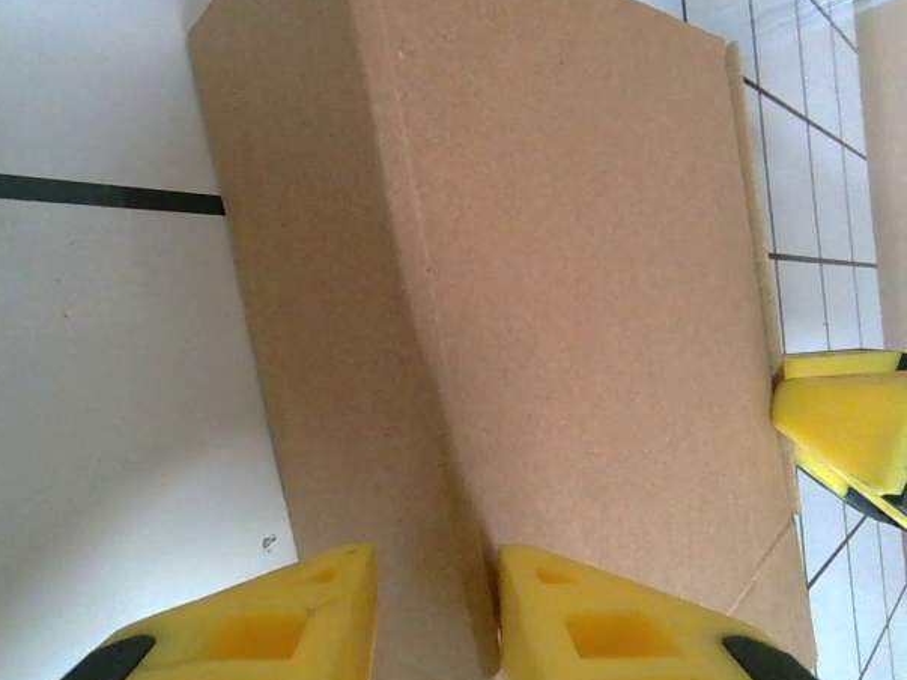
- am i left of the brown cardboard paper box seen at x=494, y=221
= Yep
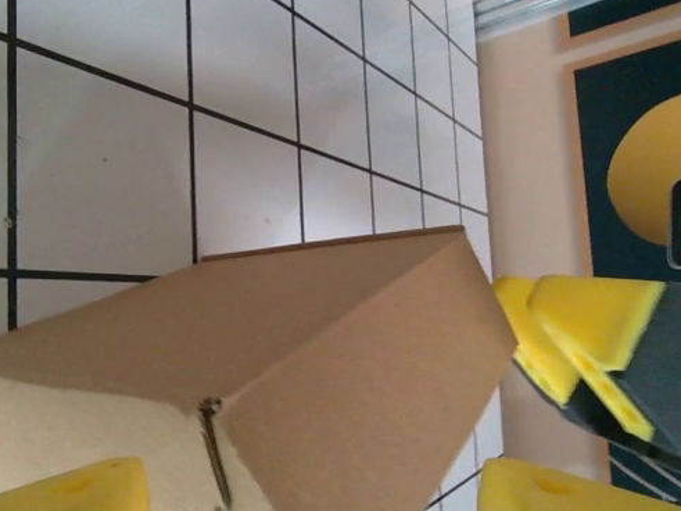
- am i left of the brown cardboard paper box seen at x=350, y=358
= Yep
